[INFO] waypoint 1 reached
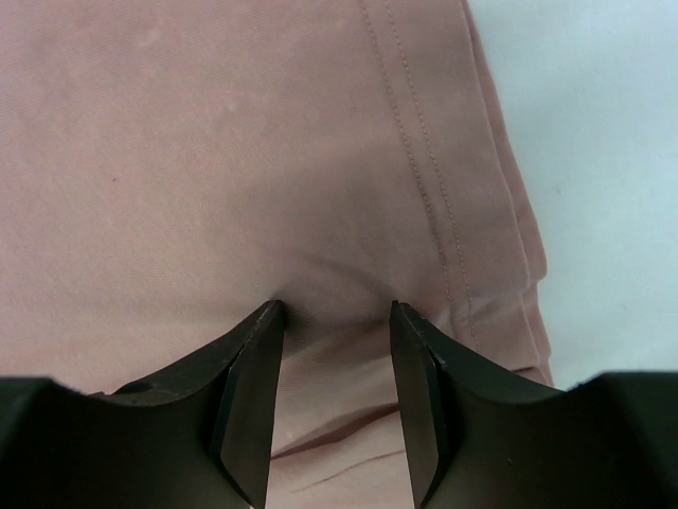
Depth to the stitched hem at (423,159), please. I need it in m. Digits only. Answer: 0.135
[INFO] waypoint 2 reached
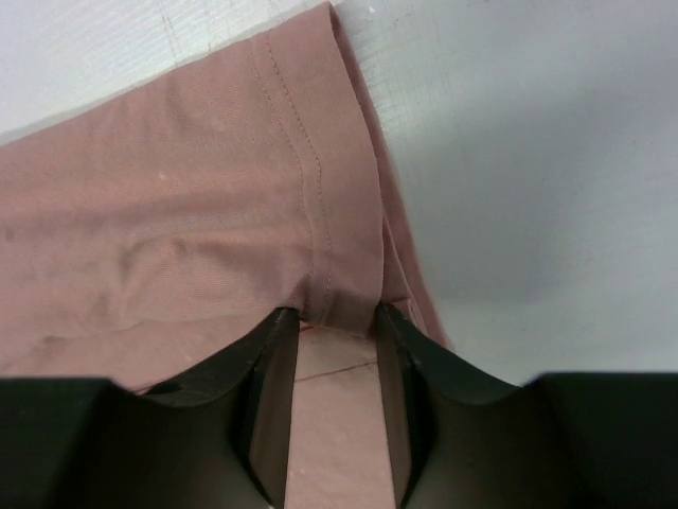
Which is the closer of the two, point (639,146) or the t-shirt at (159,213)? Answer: point (639,146)
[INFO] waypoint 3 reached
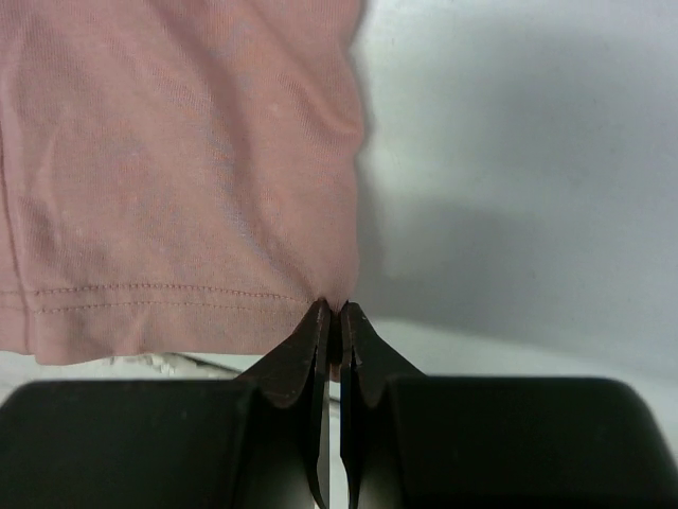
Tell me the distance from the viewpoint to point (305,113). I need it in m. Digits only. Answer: 0.131
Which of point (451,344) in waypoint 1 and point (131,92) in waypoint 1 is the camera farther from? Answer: point (131,92) in waypoint 1
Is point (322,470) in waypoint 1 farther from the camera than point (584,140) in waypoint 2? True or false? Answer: True
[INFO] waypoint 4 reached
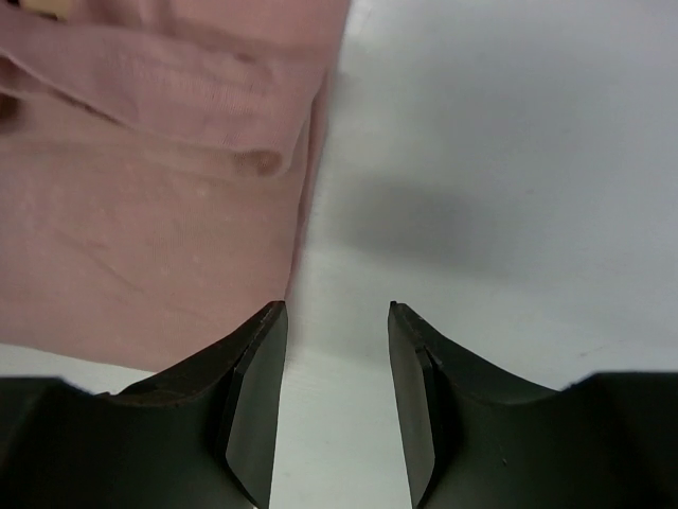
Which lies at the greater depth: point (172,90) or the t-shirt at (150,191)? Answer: t-shirt at (150,191)
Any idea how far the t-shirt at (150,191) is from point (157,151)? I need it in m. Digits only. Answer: 0.021
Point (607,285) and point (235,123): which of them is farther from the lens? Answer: point (607,285)
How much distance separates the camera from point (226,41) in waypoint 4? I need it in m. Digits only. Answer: 0.156
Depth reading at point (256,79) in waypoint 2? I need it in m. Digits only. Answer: 0.131
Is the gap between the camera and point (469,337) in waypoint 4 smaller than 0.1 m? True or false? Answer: False
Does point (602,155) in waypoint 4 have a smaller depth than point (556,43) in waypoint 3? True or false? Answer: False
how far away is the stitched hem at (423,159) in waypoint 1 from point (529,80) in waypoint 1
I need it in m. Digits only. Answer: 0.039
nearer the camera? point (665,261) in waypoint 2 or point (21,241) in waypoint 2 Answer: point (665,261) in waypoint 2
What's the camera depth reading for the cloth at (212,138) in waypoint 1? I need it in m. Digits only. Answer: 0.135
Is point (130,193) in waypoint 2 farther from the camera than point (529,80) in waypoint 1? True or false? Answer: True
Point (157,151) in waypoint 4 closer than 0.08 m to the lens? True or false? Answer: False
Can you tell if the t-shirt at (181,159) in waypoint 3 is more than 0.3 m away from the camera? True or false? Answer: False
